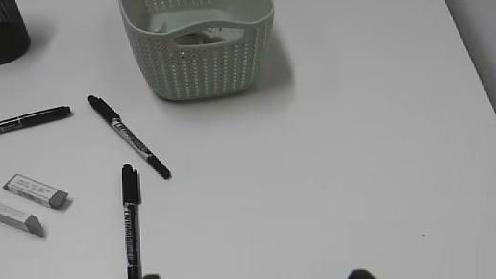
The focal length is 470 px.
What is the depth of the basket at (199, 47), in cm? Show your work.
Physical size ~ 13.2 cm
Edges: (133, 49), (265, 49)
Size in the image = 265 - 133 = 132 px
Depth = focal length * physical size / size in the image = 470 * 13.2 / 132 = 47.0 cm
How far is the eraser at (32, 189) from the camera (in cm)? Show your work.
Physical size ~ 5.6 cm
Edges: (9, 181), (65, 202)
Size in the image = sqrt((65 - 9)**2 + (202 - 181)**2) = 60 px
Depth = focal length * physical size / size in the image = 470 * 5.6 / 60 = 43.9 cm
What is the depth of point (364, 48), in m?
0.582
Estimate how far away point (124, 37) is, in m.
0.581
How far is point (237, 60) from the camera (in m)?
0.477
